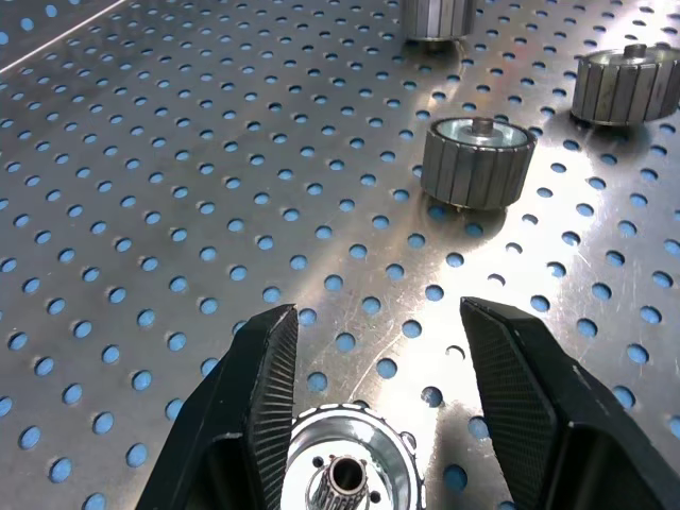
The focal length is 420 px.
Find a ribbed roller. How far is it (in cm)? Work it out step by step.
Position in the image: (428, 20)
Endpoints: (401, 20), (473, 20)
Apparent span = 473 - 401 = 72 px
True span ≈ 3.6 cm
Depth = focal length × true span / apparent span = 420 × 3.6 / 72 = 21.0 cm
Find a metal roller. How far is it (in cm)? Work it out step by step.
Position in the image: (627, 87)
Endpoints: (625, 47), (625, 124)
Apparent span = 124 - 47 = 77 px
True span ≈ 3.1 cm
Depth = focal length × true span / apparent span = 420 × 3.1 / 77 = 16.9 cm
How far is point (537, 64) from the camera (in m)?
0.207
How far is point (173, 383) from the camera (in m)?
0.126
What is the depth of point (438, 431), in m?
0.115
